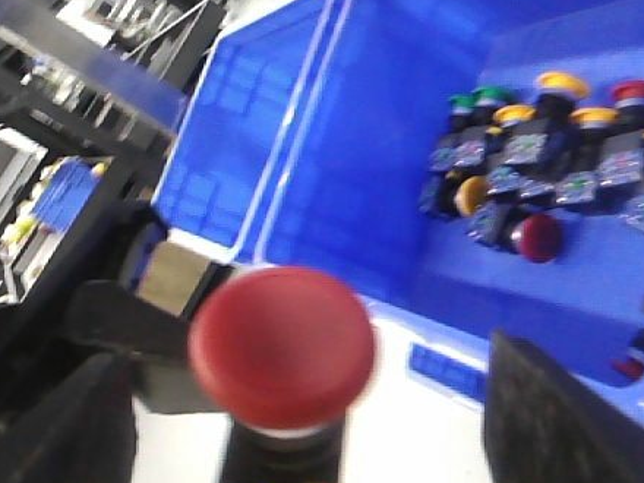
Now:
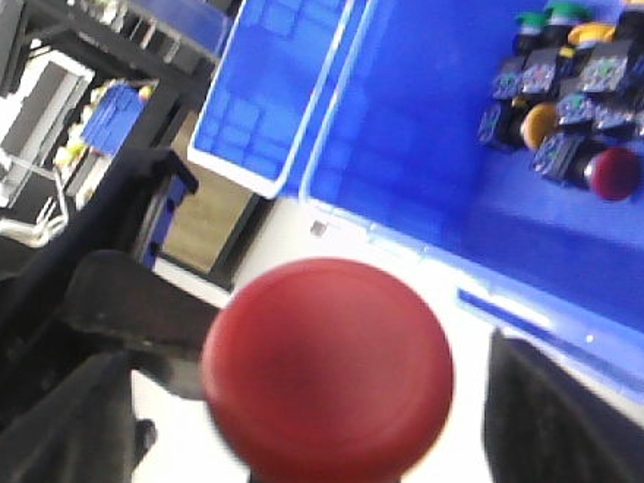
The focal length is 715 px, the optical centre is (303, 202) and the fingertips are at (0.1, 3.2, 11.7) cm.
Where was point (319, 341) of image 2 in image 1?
[277, 321]
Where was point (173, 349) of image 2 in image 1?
[157, 357]
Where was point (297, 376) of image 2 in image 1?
[265, 347]
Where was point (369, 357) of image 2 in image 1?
[318, 334]
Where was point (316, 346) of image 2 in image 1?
[275, 324]
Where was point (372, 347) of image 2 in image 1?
[320, 327]
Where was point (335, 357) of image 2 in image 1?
[293, 334]
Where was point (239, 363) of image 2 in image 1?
[221, 339]
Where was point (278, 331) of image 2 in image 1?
[250, 317]
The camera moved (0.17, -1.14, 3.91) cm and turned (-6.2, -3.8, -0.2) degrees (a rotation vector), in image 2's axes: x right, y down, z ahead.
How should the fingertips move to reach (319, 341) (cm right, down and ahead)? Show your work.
Same point in image 1: (277, 321)
Lens distortion: small
Without the rotation = (277, 321) rotated by (6.2, 3.8, 0.2) degrees = (324, 243)
Parallax in y = 243 - 341 = -98 px
Pixels from centre = 243 - 202 = 41 px
Depth = (focal length * move down - pixels from centre * move ahead) / parallax = (715 * (-1.14) - 41 * 3.91) / (-98) = (-815.1 - 160.31) / (-98) = -975.41 / (-98) = 10.0 cm
Right of the camera = (x - centre x) * depth / focal length = (319 - 303) * 10.0 / 715 = 0.2 cm
Down from the camera = (y - centre y) * depth / focal length = (341 - 202) * 10.0 / 715 = 1.9 cm
Offset = (right, down, depth) - fingertips = (0.2, 1.9, 10.0) - (0.1, 3.2, 11.7) = (0.1, -1.3, -1.7) cm
Between the fingers? maybe
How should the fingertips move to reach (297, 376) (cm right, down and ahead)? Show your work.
Same point in image 1: (265, 347)
Lens distortion: small
Without the rotation = (265, 347) rotated by (6.2, 3.8, 0.2) degrees = (312, 268)
Parallax in y = 268 - 376 = -108 px
Pixels from centre = 268 - 202 = 66 px
Depth = (focal length * move down - pixels from centre * move ahead) / parallax = (715 * (-1.14) - 66 * 3.91) / (-108) = (-815.1 - 258.06) / (-108) = -1073.16 / (-108) = 9.9 cm
Right of the camera = (x - centre x) * depth / focal length = (297 - 303) * 9.9 / 715 = -0.1 cm
Down from the camera = (y - centre y) * depth / focal length = (376 - 202) * 9.9 / 715 = 2.4 cm
Offset = (right, down, depth) - fingertips = (-0.1, 2.4, 9.9) - (0.1, 3.2, 11.7) = (-0.2, -0.8, -1.8) cm
Between the fingers? maybe
